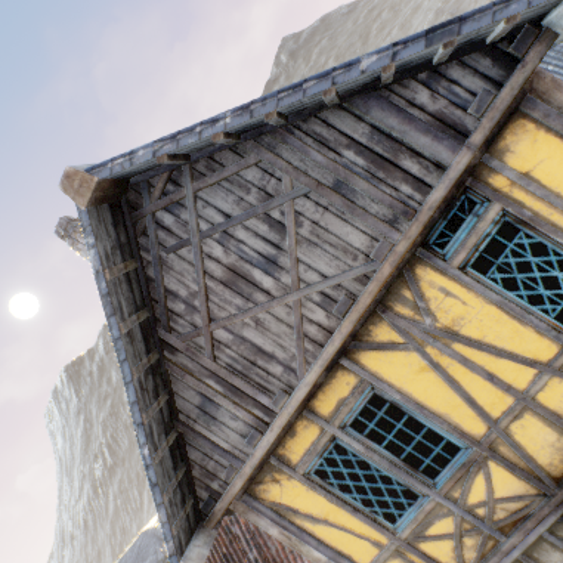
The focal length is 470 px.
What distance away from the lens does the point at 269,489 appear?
5.84 m

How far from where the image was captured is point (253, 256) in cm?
489

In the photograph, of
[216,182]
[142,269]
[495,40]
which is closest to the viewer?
[495,40]

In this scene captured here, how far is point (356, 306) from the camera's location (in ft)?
15.6

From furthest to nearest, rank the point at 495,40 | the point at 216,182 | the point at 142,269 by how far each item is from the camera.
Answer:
the point at 142,269, the point at 216,182, the point at 495,40

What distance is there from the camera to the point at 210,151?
15.3ft

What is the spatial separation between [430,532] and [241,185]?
179 inches

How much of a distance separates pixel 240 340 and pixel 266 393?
67 centimetres

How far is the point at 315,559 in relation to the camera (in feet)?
19.6

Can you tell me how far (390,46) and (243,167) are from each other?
1.73 meters

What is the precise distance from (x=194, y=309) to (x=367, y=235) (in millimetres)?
2015

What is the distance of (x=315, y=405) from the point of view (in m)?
5.45

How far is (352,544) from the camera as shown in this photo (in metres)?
5.81

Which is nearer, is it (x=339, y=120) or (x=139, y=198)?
(x=339, y=120)

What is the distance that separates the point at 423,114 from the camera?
4.27m

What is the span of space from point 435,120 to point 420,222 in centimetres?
91

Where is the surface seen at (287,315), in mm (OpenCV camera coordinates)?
(58, 353, 4972)

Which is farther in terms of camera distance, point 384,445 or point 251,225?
point 384,445

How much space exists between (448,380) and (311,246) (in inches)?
81.4

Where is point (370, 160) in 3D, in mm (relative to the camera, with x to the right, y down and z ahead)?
(827, -1139, 4444)

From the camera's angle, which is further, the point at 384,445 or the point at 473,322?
the point at 384,445

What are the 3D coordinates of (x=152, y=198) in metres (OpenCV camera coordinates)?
(-1.35, -0.87, 4.92)

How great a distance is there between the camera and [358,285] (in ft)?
15.6
